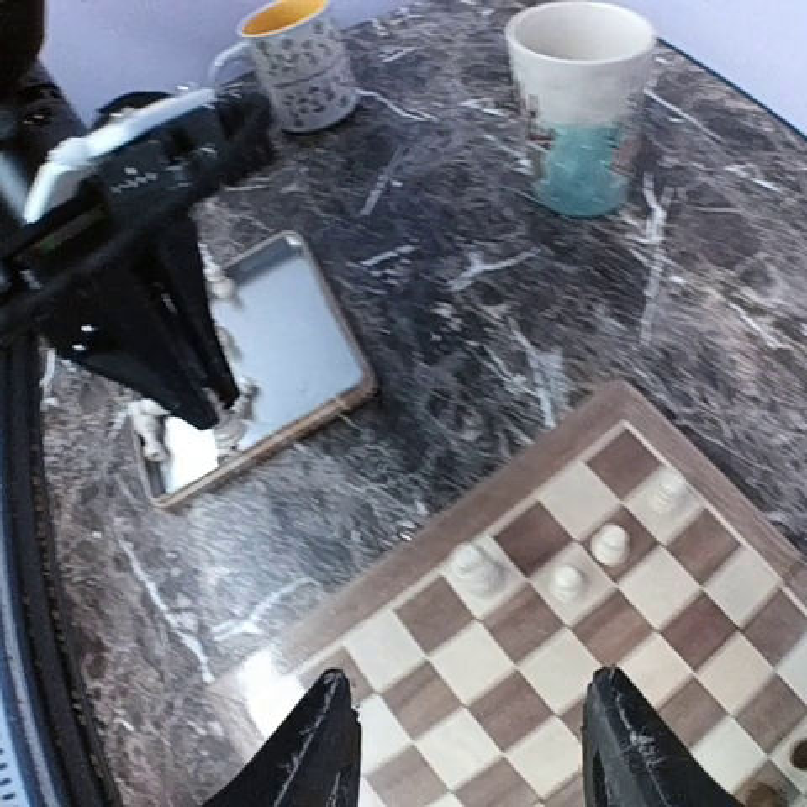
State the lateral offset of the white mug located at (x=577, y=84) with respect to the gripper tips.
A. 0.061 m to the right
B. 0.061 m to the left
A
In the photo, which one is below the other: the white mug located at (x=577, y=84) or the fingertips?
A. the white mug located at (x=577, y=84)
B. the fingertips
B
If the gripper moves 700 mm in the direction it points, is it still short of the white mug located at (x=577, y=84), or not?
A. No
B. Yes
A
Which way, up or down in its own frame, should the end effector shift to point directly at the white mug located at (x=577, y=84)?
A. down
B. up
B
